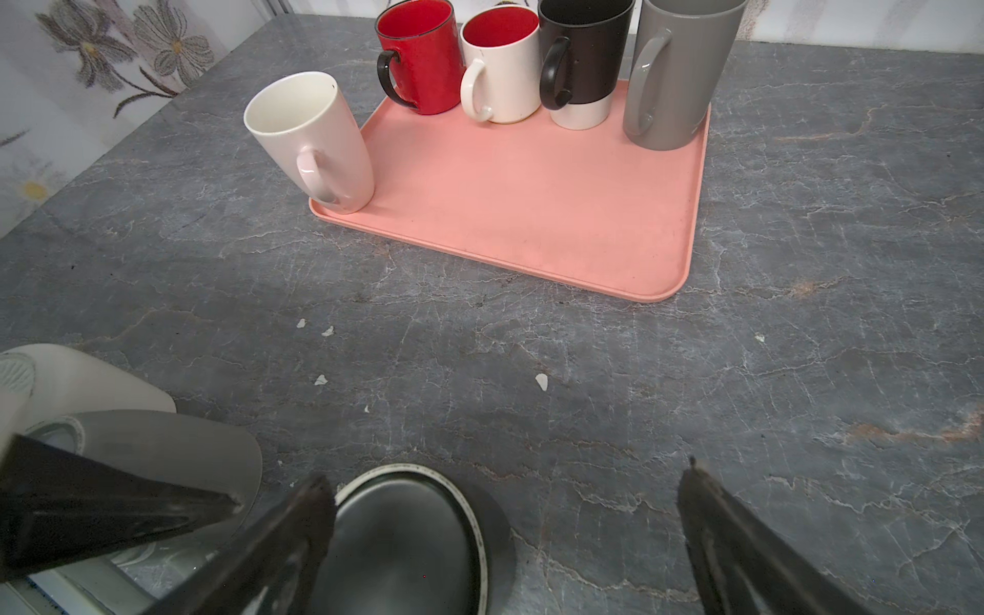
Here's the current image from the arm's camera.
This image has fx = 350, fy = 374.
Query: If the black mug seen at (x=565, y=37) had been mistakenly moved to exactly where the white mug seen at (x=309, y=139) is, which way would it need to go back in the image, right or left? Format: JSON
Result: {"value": "right"}
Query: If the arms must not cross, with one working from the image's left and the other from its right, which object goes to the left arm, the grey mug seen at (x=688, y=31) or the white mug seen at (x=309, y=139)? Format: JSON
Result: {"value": "the white mug"}
